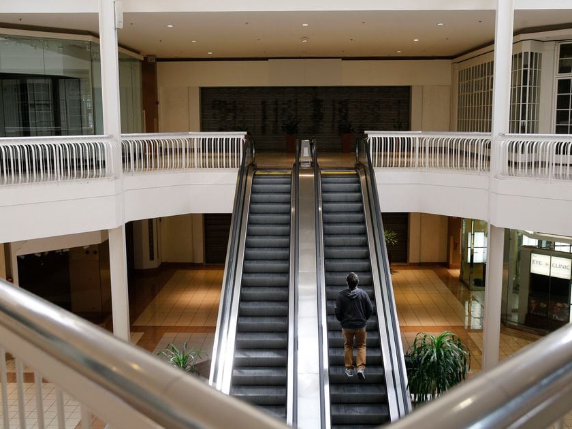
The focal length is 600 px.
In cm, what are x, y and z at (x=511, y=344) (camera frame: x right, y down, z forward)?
(574, 333, 1509)

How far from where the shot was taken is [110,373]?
95 centimetres

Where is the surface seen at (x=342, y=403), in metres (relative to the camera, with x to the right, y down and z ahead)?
(0.89, 3.01, 9.51)

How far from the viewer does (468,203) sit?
13.9 metres

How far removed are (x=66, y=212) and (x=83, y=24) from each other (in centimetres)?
598

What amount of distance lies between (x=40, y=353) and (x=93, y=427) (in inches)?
10.3

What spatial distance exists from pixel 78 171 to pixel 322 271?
7.20 metres

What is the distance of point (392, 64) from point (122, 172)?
13.4m

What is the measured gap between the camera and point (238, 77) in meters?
23.3

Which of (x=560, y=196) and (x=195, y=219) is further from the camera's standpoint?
(x=195, y=219)

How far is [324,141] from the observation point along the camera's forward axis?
2468 centimetres

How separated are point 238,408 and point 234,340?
31.8ft

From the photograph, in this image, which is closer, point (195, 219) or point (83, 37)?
point (83, 37)

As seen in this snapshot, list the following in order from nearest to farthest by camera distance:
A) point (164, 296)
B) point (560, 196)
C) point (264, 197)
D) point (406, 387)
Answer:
1. point (406, 387)
2. point (560, 196)
3. point (264, 197)
4. point (164, 296)

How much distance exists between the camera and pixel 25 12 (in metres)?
13.7

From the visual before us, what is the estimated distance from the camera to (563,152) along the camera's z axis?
15617mm

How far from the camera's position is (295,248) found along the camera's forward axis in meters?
11.6

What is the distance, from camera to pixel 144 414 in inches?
35.0

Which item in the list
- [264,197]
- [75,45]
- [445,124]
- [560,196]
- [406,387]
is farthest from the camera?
[445,124]

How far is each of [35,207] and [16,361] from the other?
11.1 m

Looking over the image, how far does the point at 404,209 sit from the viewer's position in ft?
50.5

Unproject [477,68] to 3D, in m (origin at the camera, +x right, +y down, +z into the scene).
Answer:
(6.51, -4.96, 20.12)
